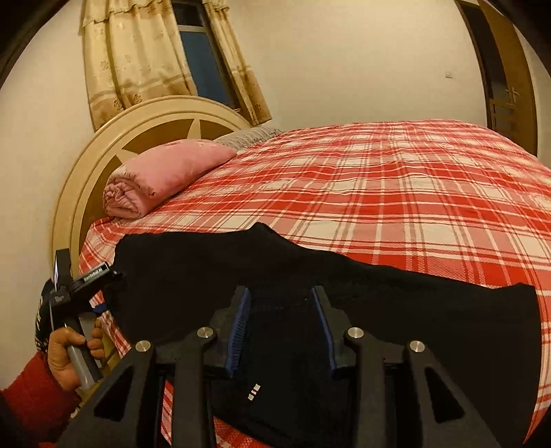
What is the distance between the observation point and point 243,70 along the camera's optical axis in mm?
1484

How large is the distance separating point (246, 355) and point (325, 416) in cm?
8.2

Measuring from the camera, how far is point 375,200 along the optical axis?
0.33 m

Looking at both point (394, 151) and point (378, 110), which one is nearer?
point (394, 151)

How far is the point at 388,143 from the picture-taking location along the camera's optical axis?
1.973 feet

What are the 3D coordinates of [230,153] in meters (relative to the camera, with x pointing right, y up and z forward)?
(-0.233, 0.413, 0.974)

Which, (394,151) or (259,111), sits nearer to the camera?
(394,151)

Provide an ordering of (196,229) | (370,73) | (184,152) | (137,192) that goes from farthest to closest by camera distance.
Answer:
1. (370,73)
2. (184,152)
3. (137,192)
4. (196,229)

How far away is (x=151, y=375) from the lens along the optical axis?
0.05m

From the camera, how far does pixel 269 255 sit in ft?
0.80

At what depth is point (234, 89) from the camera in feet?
5.16

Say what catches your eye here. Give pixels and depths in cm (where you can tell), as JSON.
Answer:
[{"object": "doorway", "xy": [506, 79]}, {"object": "round headboard", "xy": [137, 127], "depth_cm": 90.8}, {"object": "rolled pink quilt", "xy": [162, 176], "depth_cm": 63.8}, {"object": "red plaid cover", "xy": [396, 193], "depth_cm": 32.7}, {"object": "window", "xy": [196, 58]}]

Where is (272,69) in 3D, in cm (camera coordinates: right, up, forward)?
(-4.9, 155.5, 152.1)

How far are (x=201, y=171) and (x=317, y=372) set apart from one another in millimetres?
861

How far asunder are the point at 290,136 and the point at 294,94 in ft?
2.72

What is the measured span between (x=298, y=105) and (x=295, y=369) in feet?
6.65

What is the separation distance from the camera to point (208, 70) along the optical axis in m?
1.35

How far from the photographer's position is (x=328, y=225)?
30.9cm
